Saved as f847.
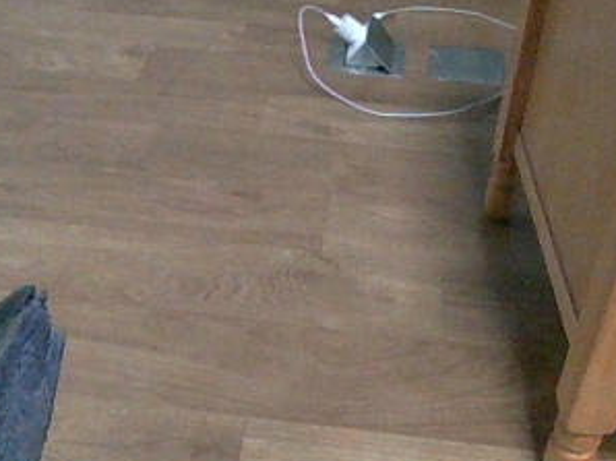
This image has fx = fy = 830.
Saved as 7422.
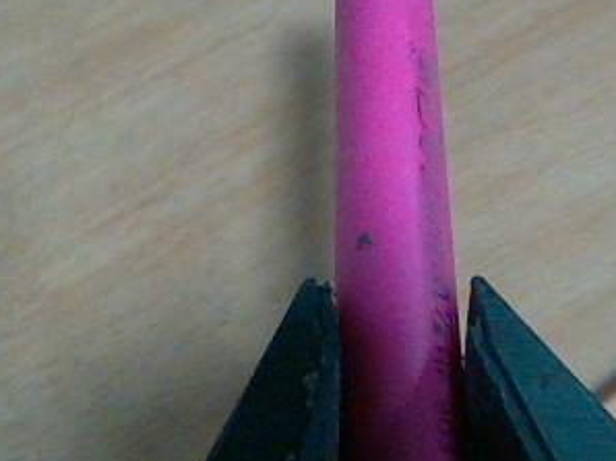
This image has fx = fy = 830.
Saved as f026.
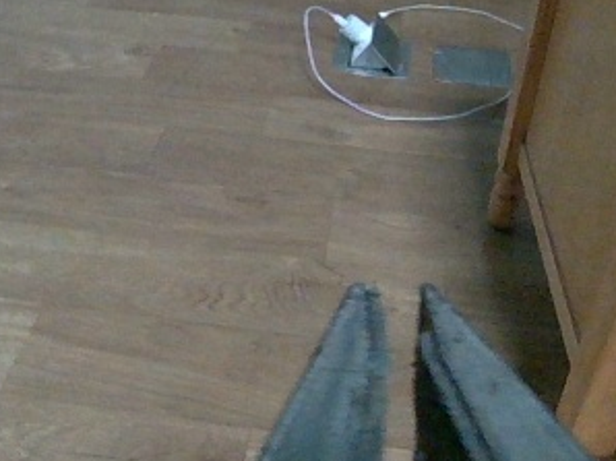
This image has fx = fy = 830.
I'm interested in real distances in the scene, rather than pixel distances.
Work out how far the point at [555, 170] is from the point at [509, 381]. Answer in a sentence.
The distance is about 71.4 centimetres.
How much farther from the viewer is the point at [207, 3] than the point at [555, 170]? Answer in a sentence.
That's about 67.8 centimetres.
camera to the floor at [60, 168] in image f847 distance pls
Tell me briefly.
Depth: 103.9 centimetres.
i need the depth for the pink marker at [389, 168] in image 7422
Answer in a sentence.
It's 10.4 centimetres away.
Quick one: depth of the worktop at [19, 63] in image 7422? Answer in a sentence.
Its depth is about 22.6 centimetres.
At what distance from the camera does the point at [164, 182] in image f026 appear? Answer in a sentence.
It's 104.5 centimetres away.
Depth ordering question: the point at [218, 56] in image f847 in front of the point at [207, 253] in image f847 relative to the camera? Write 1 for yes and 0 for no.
0
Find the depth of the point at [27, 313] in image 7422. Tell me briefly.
18.0 centimetres, roughly.
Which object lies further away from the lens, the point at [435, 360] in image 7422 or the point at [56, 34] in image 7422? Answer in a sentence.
The point at [56, 34] in image 7422 lies farther out.
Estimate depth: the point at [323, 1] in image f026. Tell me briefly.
Roughly 146.6 centimetres.
